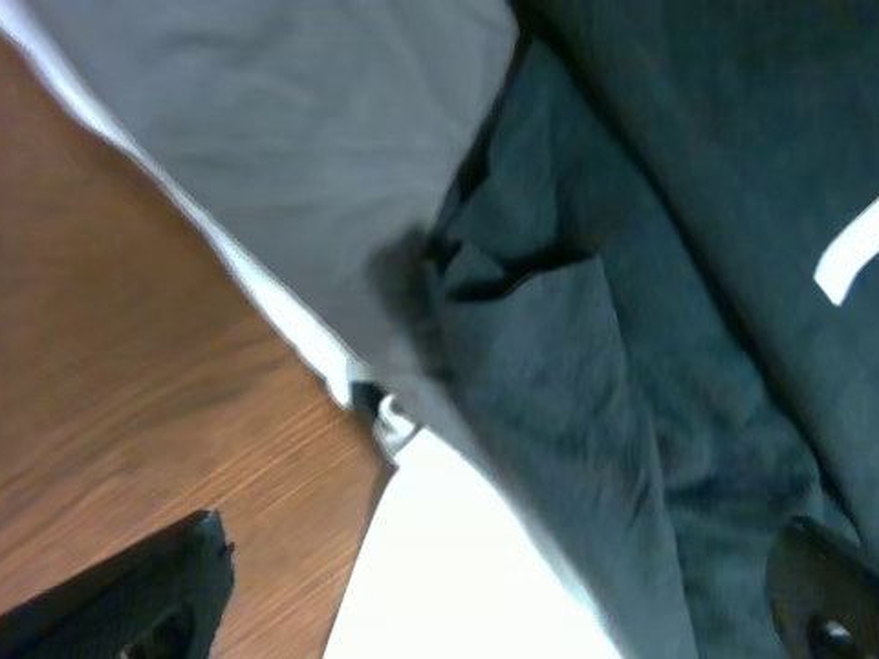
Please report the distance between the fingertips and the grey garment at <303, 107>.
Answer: Roughly 0.132 metres.
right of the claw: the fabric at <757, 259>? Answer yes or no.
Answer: Yes.
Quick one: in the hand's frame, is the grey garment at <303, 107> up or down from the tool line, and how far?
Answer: Up 0.059 metres.
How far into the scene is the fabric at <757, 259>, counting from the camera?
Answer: Roughly 0.190 metres.
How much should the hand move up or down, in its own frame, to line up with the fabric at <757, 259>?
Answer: Up 0.012 metres.
